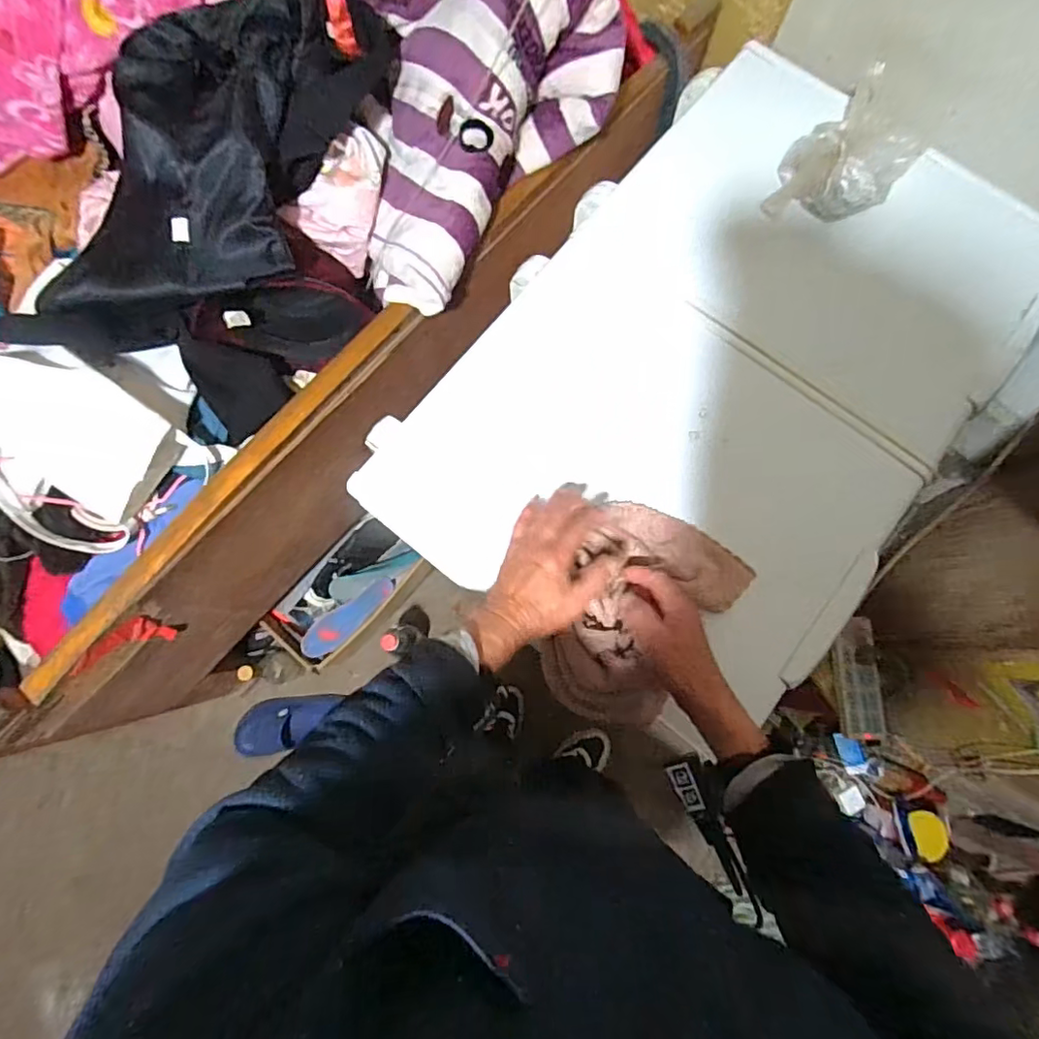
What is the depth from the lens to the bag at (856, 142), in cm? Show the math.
Opposite edges: (761, 205), (883, 84)
Actual size parallel to the image plane ≈ 20.2 cm
Size in pixels = √((883 − 761)² + (205 − 84)²) = 172 px
Focal length ≈ 560 px
Depth = focal length × actual size ÷ size in pixels = 560 × 20.2 ÷ 172 = 65.8 cm
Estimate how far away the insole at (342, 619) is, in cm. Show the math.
Opposite edges: (303, 655), (393, 580)
Actual size parallel to the image plane ≈ 25.8 cm
Size in pixels = √((393 − 303)² + (655 − 580)²) = 117 px
Depth = focal length × actual size ÷ size in pixels = 560 × 25.8 ÷ 117 = 123.5 cm
